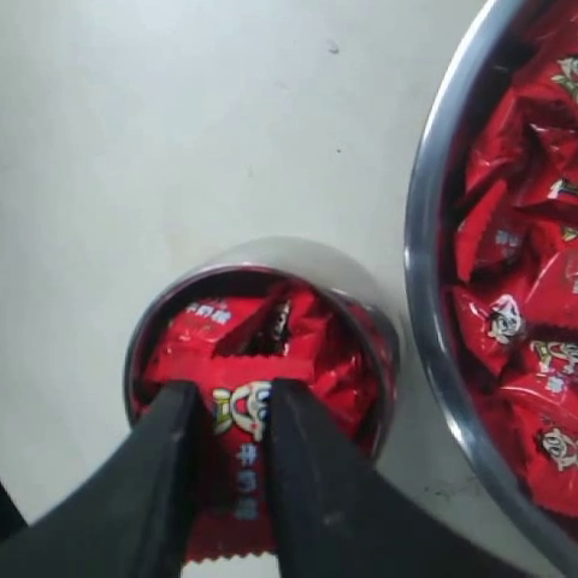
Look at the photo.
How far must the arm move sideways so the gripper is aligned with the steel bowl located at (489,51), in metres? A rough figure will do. right by 0.07
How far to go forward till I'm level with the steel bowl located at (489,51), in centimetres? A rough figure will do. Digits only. 7
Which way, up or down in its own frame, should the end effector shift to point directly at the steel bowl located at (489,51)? up
